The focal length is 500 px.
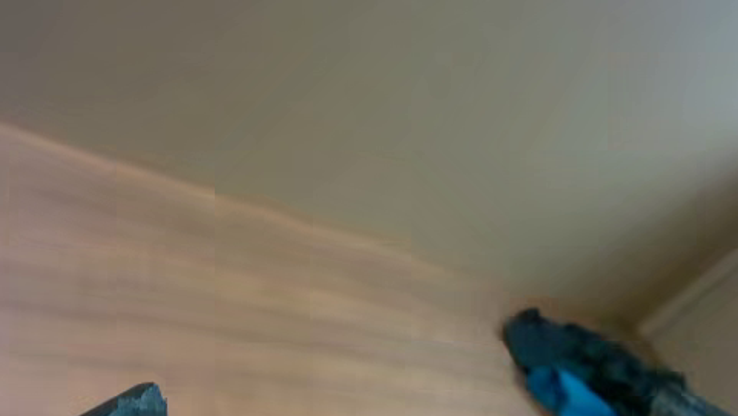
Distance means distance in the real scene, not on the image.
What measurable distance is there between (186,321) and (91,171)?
215mm

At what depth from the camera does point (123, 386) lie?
0.361m

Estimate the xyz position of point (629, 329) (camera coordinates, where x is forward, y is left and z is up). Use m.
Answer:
(0.989, -0.549, -0.255)

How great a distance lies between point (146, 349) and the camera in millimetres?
396

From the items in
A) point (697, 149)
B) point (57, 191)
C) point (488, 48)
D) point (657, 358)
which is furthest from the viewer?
point (657, 358)

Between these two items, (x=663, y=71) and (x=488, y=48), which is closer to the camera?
(x=488, y=48)

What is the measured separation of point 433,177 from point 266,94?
0.804 feet

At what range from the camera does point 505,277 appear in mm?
834

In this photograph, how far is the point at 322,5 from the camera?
20.73 inches

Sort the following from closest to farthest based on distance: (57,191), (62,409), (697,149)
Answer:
(62,409), (57,191), (697,149)

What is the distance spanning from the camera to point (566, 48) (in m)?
0.608

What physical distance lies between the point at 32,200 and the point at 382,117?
0.363m

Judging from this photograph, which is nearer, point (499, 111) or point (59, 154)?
point (59, 154)

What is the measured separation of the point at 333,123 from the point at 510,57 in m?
0.229

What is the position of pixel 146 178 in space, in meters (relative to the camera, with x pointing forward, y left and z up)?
(0.577, 0.246, 0.032)

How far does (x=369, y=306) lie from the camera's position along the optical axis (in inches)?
23.20

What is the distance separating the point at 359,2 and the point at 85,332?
1.299 ft

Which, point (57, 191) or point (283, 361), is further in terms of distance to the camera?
point (57, 191)

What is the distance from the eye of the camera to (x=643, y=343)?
0.966 meters

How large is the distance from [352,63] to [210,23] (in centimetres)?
14.9

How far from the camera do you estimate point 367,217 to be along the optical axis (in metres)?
0.698

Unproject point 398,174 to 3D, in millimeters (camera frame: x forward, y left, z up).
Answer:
(665, -40, 44)

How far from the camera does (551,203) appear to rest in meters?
0.758
